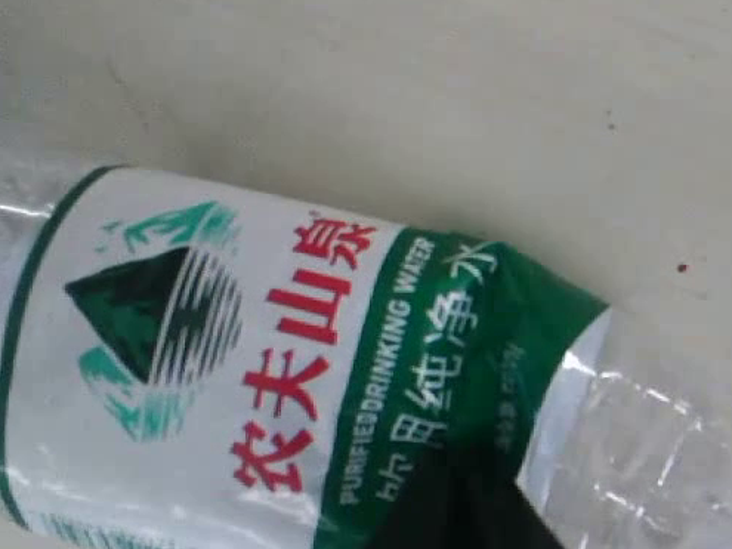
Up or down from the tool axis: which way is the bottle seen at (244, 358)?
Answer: The gripper should go up.
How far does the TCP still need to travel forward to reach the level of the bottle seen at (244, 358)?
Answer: About 0.7 cm along the axis.
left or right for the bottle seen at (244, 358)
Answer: Left.
